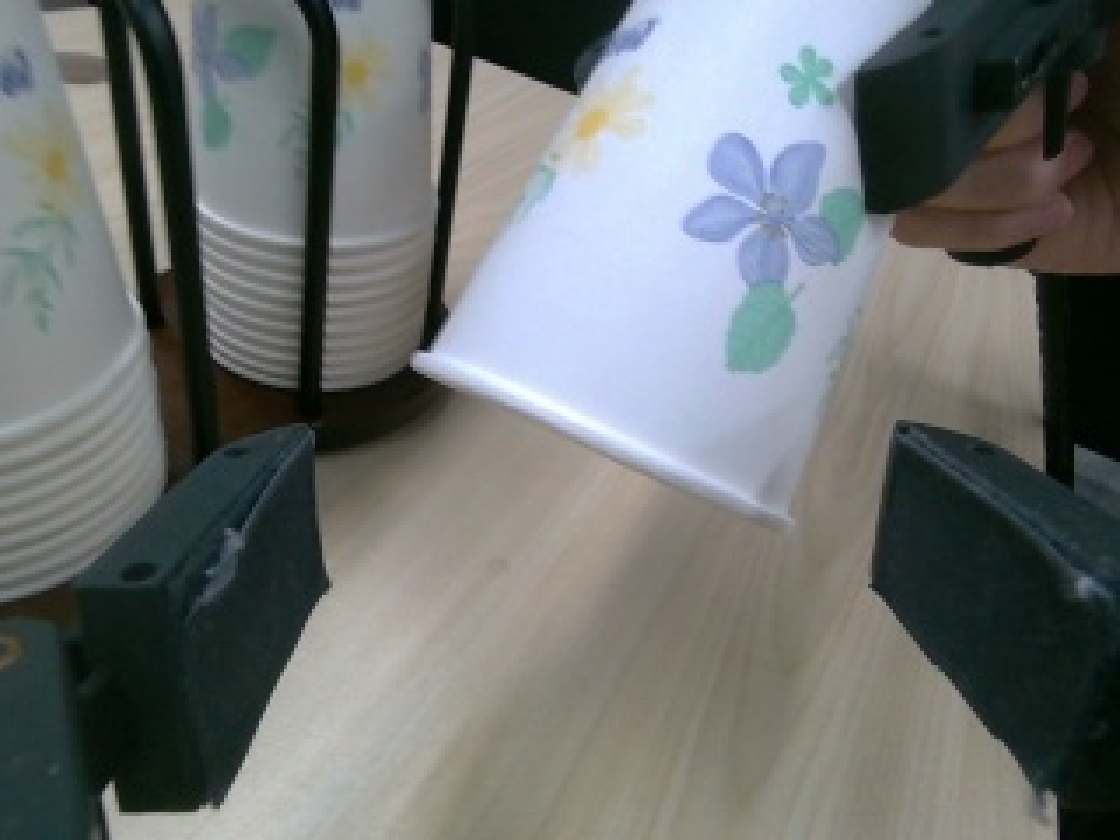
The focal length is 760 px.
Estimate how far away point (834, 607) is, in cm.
22.5
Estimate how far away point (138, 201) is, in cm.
21.4
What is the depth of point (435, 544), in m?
0.21
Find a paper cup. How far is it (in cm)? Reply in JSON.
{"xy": [656, 313], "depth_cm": 10.1}
